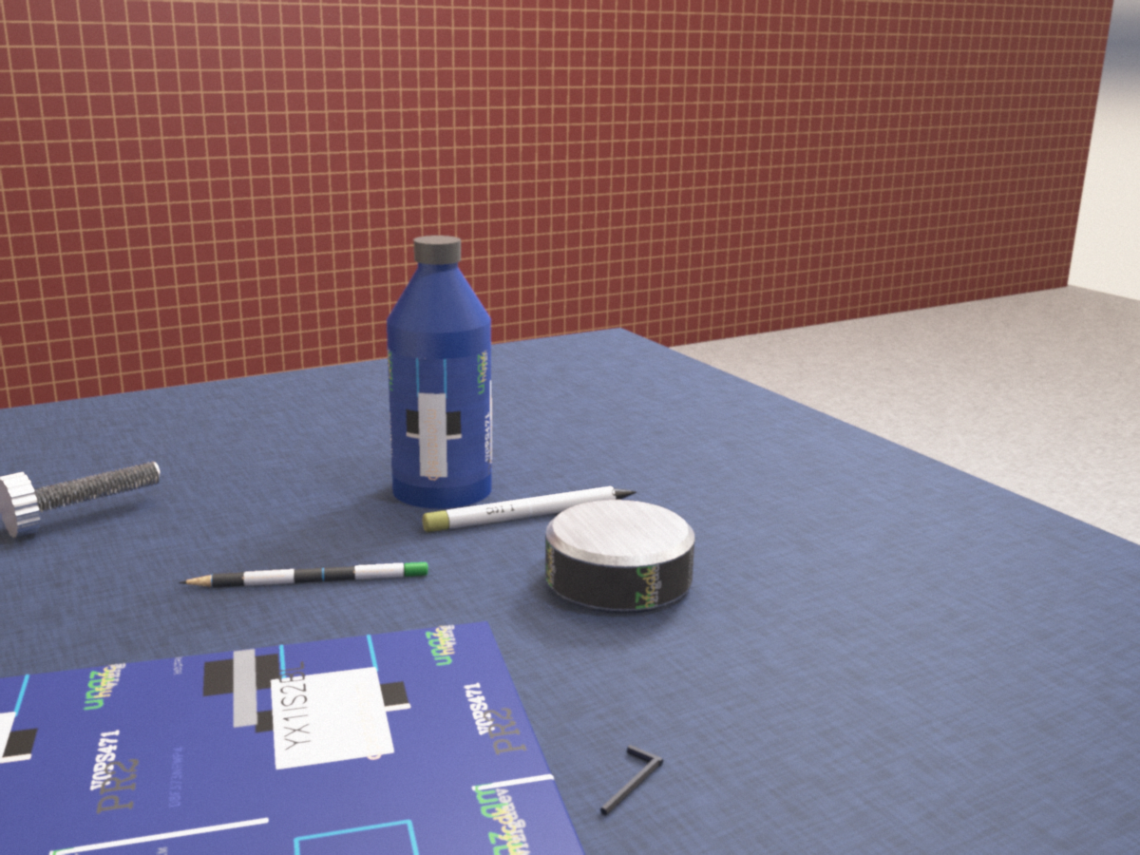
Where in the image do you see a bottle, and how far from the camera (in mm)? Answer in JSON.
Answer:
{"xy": [440, 384], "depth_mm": 737}

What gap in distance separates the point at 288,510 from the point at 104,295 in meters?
2.632

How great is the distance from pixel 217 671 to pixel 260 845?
0.111 m

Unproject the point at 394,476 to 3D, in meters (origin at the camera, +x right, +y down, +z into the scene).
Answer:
(-0.118, 0.033, 0.778)

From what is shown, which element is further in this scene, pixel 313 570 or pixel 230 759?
pixel 313 570

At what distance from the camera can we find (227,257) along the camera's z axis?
10.724 ft

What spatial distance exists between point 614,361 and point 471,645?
652 mm

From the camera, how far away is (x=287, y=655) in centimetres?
46.9

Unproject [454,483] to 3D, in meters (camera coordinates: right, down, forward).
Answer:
(-0.076, 0.037, 0.762)

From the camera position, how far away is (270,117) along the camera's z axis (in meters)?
3.216

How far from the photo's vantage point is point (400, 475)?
77.0 cm

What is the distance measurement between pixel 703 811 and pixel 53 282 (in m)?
2.988

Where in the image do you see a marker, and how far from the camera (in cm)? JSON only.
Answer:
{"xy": [518, 508], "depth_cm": 74.6}

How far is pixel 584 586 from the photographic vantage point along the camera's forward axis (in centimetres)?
63.0

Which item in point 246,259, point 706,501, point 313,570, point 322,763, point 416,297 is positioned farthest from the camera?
point 246,259

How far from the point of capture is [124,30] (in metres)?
2.962

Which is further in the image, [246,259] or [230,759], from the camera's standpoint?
[246,259]

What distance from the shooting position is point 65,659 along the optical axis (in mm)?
579

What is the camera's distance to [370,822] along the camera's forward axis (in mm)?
373
